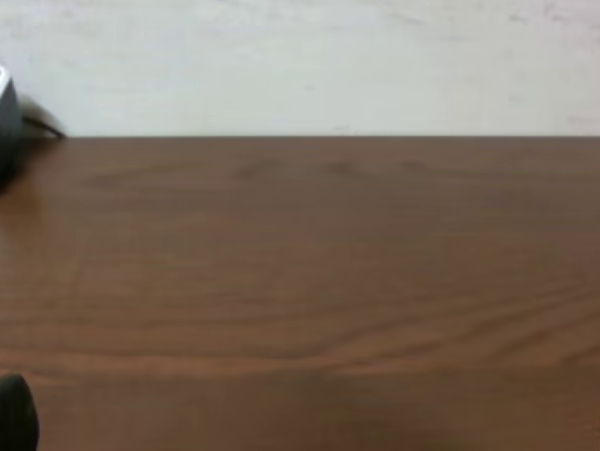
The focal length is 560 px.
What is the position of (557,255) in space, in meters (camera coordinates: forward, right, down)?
(0.407, 0.191, 0.022)

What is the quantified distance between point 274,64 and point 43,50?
0.723 feet

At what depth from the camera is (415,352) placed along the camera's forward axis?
32.3cm

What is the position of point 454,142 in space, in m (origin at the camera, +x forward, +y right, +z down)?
(0.580, 0.162, -0.087)

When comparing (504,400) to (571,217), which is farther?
(571,217)

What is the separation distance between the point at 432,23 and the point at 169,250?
0.334 metres

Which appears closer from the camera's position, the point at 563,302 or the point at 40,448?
the point at 40,448

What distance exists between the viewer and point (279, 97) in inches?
22.37

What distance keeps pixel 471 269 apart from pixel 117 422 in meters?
0.249

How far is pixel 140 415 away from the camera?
11.20 inches

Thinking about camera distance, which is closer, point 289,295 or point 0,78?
point 289,295

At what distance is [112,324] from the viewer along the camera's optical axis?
0.342m

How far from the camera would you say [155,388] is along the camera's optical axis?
300mm

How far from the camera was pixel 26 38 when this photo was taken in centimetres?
52.9

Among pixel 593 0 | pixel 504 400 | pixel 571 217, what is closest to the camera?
pixel 504 400

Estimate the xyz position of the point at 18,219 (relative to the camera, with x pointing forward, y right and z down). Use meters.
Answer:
(0.441, -0.221, -0.005)

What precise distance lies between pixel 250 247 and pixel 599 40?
41.6 centimetres

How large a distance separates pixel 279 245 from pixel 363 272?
0.221ft

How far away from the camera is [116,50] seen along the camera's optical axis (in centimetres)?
53.8

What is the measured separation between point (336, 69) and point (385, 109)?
0.223 feet

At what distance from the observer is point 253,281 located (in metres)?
0.378

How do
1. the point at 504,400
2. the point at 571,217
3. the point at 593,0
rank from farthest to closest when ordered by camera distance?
the point at 593,0 → the point at 571,217 → the point at 504,400

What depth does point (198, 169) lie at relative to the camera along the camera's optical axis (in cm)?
51.7
